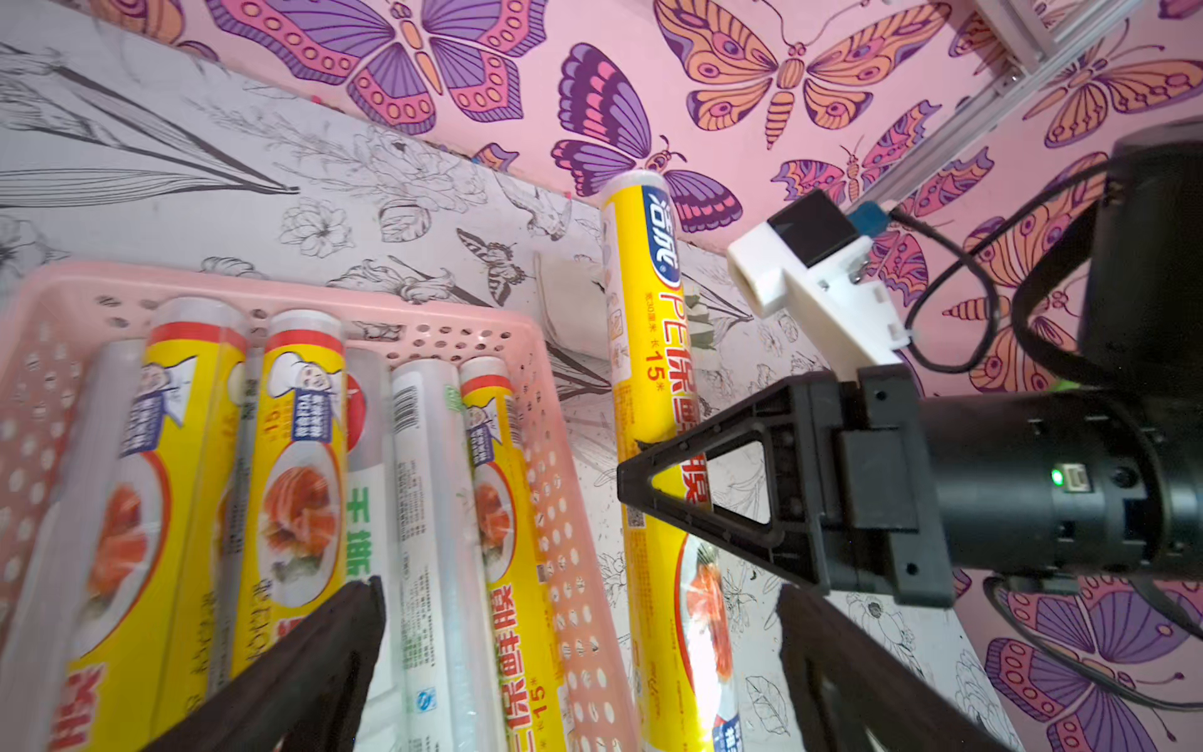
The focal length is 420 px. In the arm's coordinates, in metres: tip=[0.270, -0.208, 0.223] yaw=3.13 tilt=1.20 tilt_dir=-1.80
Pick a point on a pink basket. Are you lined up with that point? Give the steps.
Pink basket: at (85, 304)
Where the gripper would land if it went straight down: (418, 672)
Offset right in the picture: about -0.190 m
Offset up in the picture: about 0.127 m
Picture right, in the arm's axes = (cos(yaw), sin(yaw)) = (cos(3.13), sin(3.13)) = (-1.000, 0.012)
Picture up, in the arm's axes = (-sin(yaw), cos(yaw)) = (-0.012, -1.000)
Move = offset right * picture right + offset up * picture up = -0.190 * (-1.000, 0.012) + 0.127 * (-0.012, -1.000) = (0.188, -0.129) m
New position = tip + move = (0.270, -0.208) + (0.188, -0.129) = (0.458, -0.337) m
Length of the move = sqrt(0.188^2 + (-0.129)^2) = 0.228 m
Lined up (within 0.02 m)? 0.228 >= 0.02, so no
